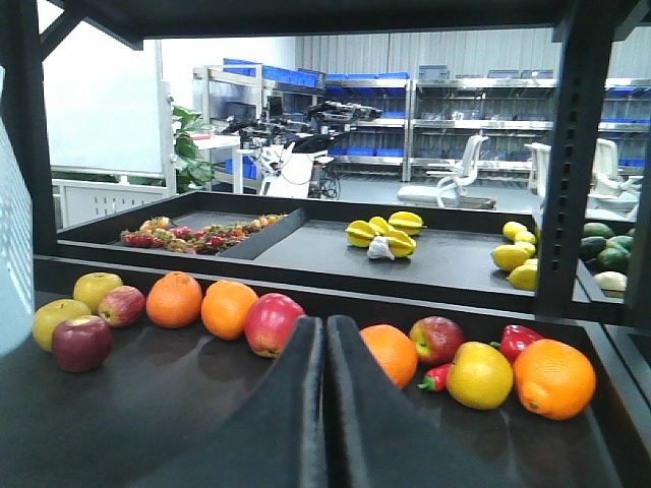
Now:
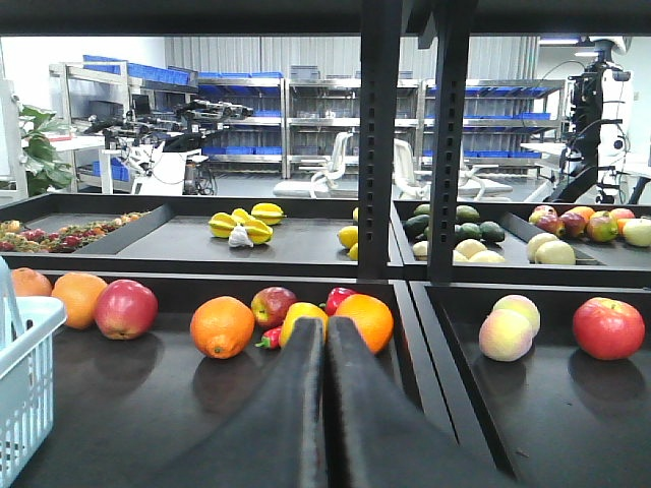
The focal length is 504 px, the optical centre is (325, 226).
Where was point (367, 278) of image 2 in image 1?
[548, 315]
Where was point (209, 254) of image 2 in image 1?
[347, 265]
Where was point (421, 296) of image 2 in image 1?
[627, 347]
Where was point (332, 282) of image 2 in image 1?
[503, 316]
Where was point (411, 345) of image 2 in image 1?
[634, 416]
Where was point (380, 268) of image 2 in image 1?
[564, 304]
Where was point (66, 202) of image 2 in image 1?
[208, 201]
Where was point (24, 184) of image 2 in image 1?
[174, 182]
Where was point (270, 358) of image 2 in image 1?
[434, 402]
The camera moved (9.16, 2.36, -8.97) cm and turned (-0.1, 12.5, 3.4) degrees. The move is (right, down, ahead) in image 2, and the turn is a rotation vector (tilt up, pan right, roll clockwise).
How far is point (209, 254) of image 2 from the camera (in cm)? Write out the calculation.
Same point in image 1: (347, 265)
Lens distortion: small
Corrected for the turn = (347, 265) rotated by (0.1, -12.5, -3.4) degrees = (239, 267)
Parallax in x = 239 − 209 = 30 px
Pixels from centre = 239 − 325 = -86 px
Depth = (focal length × move right − pixels from centre × move ahead) ÷ parallax = (504 × 9.16 − (-86) × (-8.97)) ÷ 30 = (4616.64 − 771.42) ÷ 30 = 3845.22 ÷ 30 = 128.2 cm
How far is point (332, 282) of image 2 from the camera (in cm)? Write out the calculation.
Same point in image 1: (503, 316)
Lens distortion: small
Corrected for the turn = (503, 316) rotated by (0.1, -12.5, -3.4) degrees = (391, 304)
Parallax in x = 391 − 332 = 59 px
Pixels from centre = 391 − 325 = 66 px
Depth = (focal length × move right − pixels from centre × move ahead) ÷ parallax = (504 × 9.16 − 66 × (-8.97)) ÷ 59 = (4616.64 − (-592.02)) ÷ 59 = 5208.66 ÷ 59 = 88.3 cm
